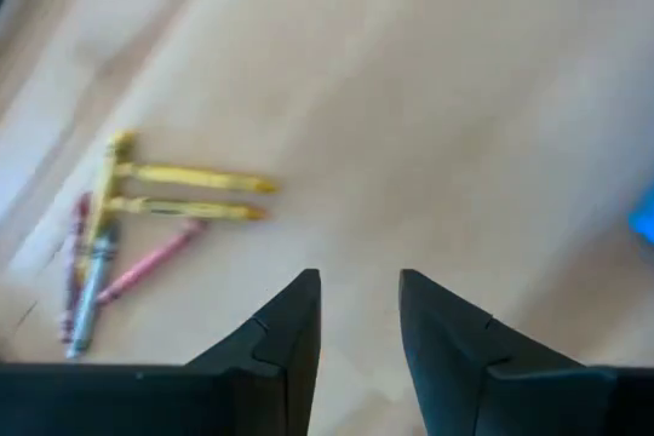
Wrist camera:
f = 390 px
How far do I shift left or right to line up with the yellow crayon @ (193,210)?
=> Left 8.4 centimetres.
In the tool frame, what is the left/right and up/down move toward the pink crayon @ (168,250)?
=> Left 10.1 centimetres and down 3.5 centimetres.
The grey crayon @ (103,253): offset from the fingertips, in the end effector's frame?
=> Left 14.0 centimetres, down 3.9 centimetres and forward 10.8 centimetres.
